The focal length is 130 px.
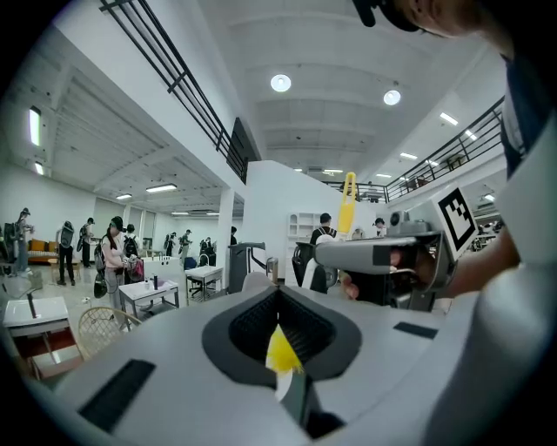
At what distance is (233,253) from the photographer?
230.5 centimetres

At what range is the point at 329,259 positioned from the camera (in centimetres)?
12.5

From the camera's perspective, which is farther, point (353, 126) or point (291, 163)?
point (291, 163)

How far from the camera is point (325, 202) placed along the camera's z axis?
3.631 meters

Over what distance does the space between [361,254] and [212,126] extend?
10.848ft

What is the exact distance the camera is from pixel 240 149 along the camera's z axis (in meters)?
5.959

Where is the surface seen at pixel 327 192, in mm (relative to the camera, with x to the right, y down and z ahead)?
(1503, -881, 3678)

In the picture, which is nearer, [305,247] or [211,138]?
[305,247]

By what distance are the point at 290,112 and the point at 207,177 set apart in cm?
422.8

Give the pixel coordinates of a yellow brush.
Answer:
(282, 351)

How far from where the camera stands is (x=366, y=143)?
534.3 cm

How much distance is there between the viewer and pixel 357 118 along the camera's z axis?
13.500 ft

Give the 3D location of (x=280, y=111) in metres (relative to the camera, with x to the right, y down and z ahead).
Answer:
(0.156, -4.428, 4.320)

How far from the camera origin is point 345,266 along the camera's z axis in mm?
115

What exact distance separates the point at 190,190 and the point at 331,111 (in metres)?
5.958

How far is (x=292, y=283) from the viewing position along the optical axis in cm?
291.2

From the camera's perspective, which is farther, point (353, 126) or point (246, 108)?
point (353, 126)

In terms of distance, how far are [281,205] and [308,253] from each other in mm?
2856
